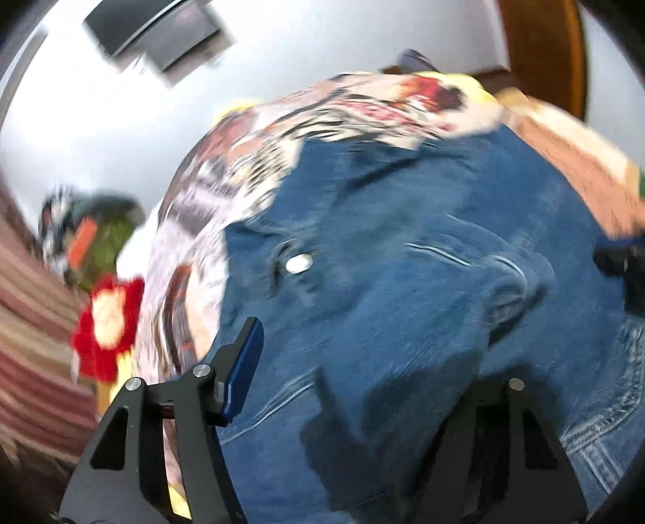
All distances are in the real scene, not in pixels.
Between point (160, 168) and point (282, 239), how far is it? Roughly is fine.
I'd say 150 centimetres.
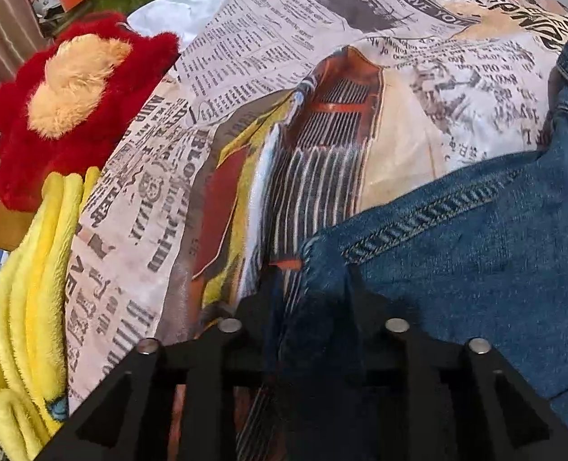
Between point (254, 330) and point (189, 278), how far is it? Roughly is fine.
I'd say 5 centimetres.
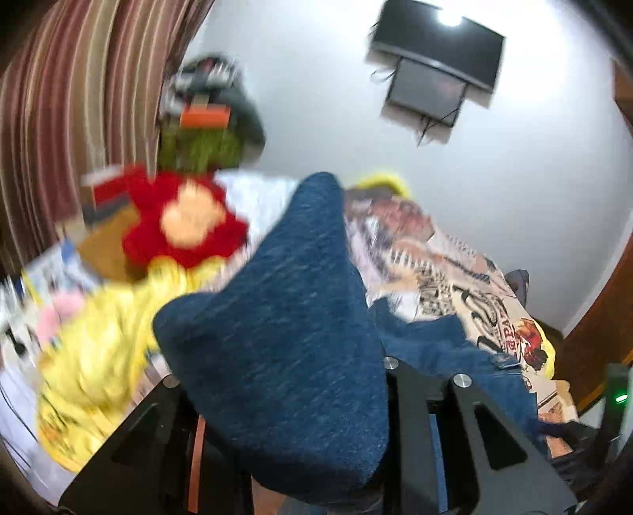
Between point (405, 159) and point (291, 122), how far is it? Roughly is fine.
I'd say 76 centimetres.
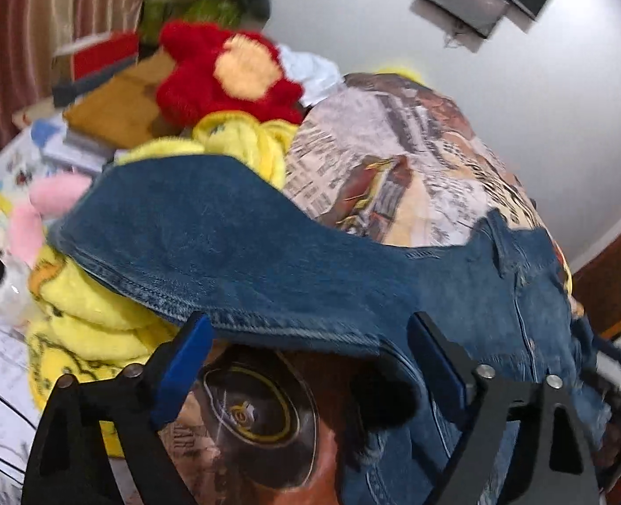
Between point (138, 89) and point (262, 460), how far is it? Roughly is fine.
I'd say 59 centimetres.
